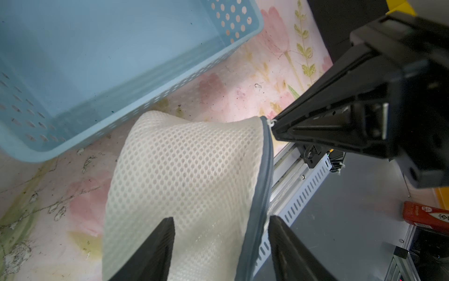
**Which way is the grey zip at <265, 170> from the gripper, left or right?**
From what I can see, right.

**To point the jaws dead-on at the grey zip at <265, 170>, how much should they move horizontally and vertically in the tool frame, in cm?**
Go 3.0 centimetres to the right and 2.1 centimetres up.

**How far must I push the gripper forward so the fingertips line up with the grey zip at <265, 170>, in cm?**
2.4 centimetres ahead.

